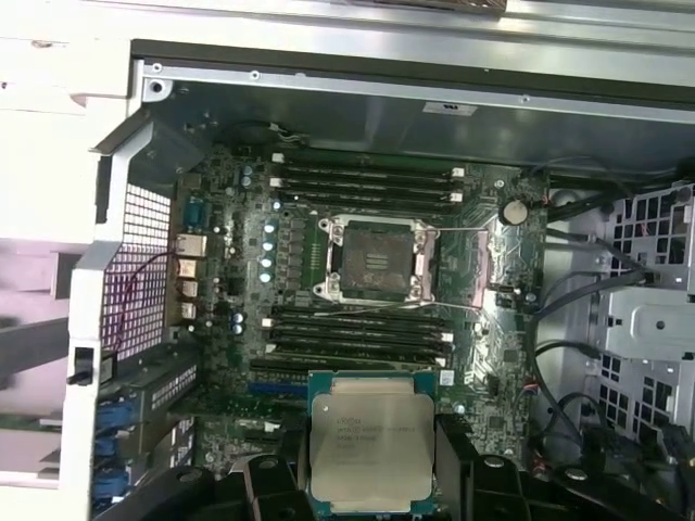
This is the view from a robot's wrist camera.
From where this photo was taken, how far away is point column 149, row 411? About 268 millimetres.
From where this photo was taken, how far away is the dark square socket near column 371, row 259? About 365 millimetres.
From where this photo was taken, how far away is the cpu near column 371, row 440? About 144 millimetres.
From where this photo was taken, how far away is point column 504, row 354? About 369 millimetres.
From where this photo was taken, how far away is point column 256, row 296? About 366 millimetres.
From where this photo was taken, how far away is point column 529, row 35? About 387 millimetres.
